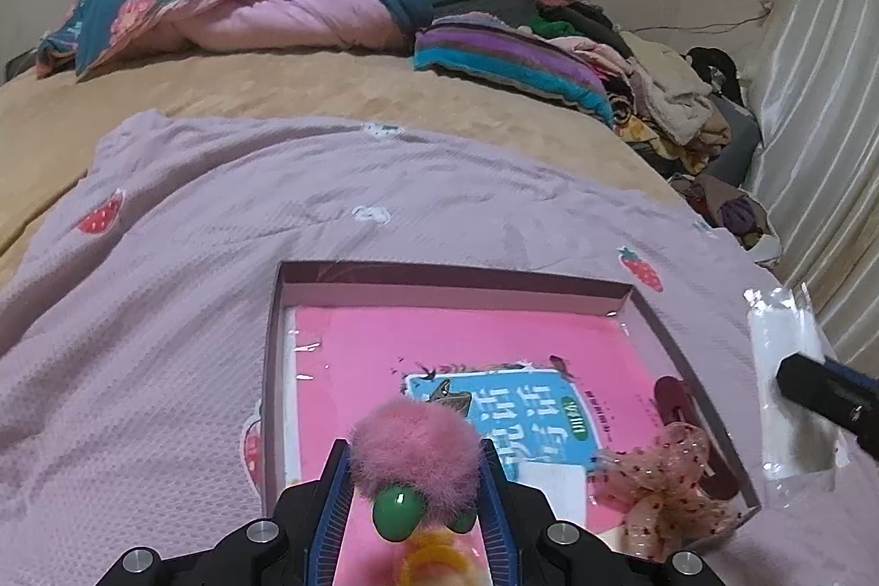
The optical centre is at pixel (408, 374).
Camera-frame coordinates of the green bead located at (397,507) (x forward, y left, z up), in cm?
(9.7, 0.3, -3.7)
